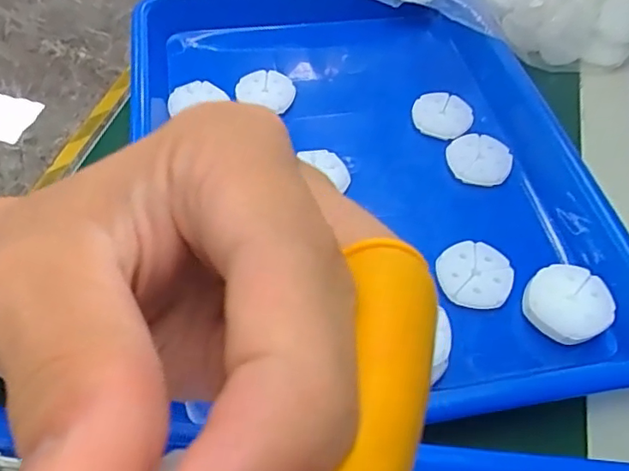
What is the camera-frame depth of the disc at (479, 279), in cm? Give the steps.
Edge pixels: (435, 274), (514, 274)
Real size across the view ≈ 4.0 cm
Size in pixels = 514 - 435 = 79 px
Focal length ≈ 560 px
Distance = focal length · real size / size in pixels = 560 · 4.0 / 79 = 28.4 cm
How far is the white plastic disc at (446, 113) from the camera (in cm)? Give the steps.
Edge pixels: (411, 116), (474, 116)
Real size across the view ≈ 4.0 cm
Size in pixels = 474 - 411 = 63 px
Distance = focal length · real size / size in pixels = 560 · 4.0 / 63 = 35.6 cm
